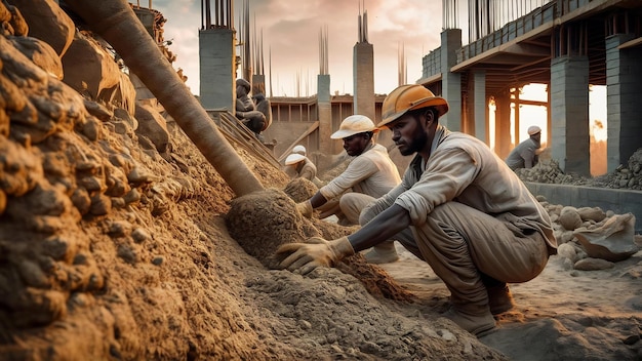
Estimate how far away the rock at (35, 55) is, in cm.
148.2
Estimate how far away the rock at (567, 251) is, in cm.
400.8
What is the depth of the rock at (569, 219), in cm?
485.2
